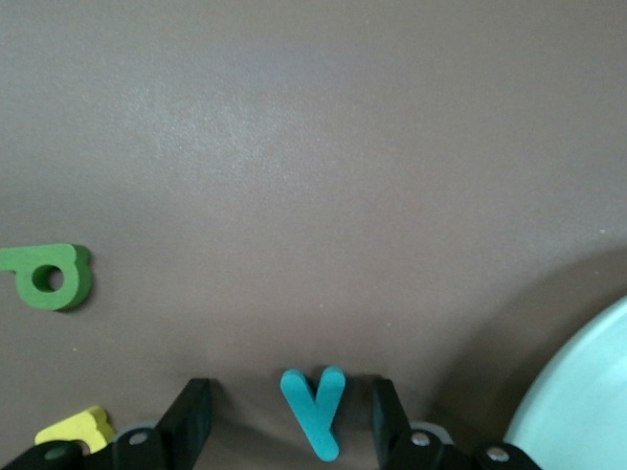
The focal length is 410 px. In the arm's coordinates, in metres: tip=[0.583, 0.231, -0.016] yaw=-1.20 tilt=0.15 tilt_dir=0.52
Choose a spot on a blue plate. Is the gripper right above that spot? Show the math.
Blue plate: pixel (582, 421)
Going straight down, the gripper lands at: (294, 400)
Error right in the picture ≈ 0.104 m
Error up in the picture ≈ -0.003 m
Picture right, in the arm's axes = (cos(yaw), sin(yaw)) = (cos(-1.20), sin(-1.20)) = (0.362, -0.932)
Picture up, in the arm's axes = (-sin(yaw), cos(yaw)) = (0.932, 0.362)
Move = error right * picture right + error up * picture up = 0.104 * (0.362, -0.932) + (-0.003) * (0.932, 0.362) = (0.035, -0.098) m
Target = tip + move = (0.583, 0.231) + (0.035, -0.098) = (0.618, 0.133) m
Length of the move = sqrt(0.035^2 + (-0.098)^2) = 0.104 m
Lined up (within 0.02 m)? 0.104 >= 0.02, so no
